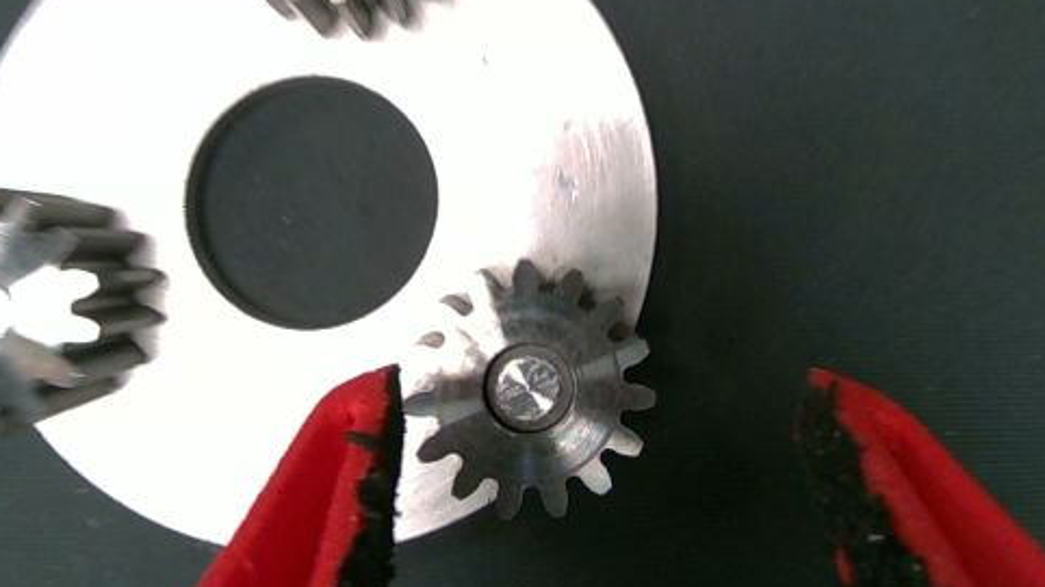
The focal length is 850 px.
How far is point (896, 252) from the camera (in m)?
0.173
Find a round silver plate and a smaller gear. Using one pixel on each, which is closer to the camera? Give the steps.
Round silver plate: pixel (148, 40), depth ≈ 16.3 cm
Smaller gear: pixel (527, 397), depth ≈ 13.6 cm
Compare the depths: 13.6 < 16.3
Closer to the camera: smaller gear
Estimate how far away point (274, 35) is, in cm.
16.5
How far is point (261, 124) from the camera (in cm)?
16.9
